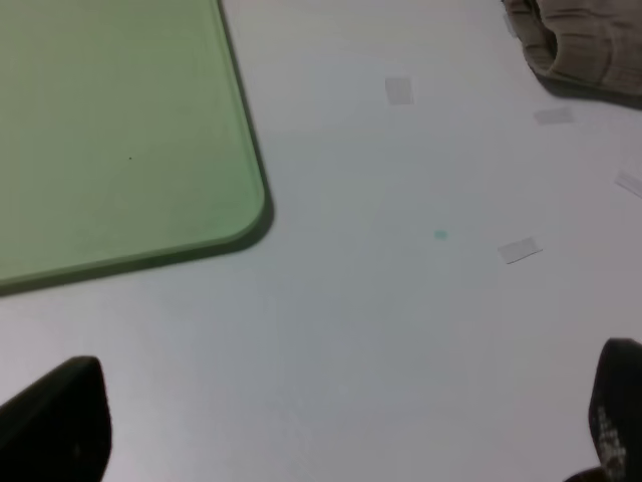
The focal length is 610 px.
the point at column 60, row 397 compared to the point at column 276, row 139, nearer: The point at column 60, row 397
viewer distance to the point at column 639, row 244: 402 mm
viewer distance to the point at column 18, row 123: 408 mm
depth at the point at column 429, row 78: 465 mm
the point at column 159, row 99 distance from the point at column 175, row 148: 44 mm
